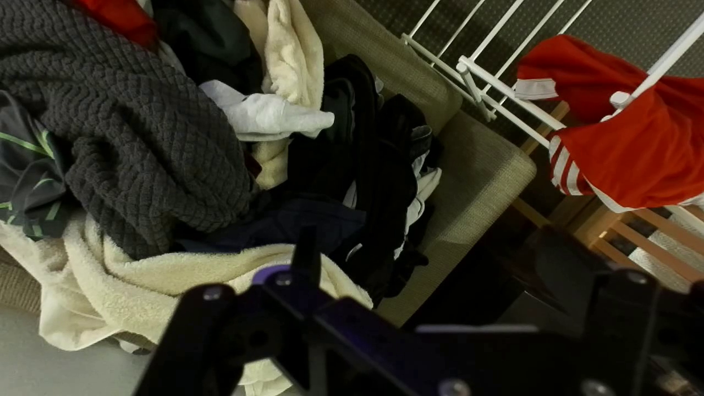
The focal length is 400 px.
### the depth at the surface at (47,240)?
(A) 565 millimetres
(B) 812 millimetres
(A)

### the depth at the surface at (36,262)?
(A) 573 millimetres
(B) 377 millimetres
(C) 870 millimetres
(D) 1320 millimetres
(A)

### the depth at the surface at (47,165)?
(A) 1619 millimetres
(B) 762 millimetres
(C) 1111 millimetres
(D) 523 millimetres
(D)

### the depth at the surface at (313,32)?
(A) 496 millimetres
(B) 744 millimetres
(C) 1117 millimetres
(B)

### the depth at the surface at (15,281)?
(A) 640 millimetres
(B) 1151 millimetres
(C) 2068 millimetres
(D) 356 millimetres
(A)

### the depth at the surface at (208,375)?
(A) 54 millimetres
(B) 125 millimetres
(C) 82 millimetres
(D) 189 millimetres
(C)

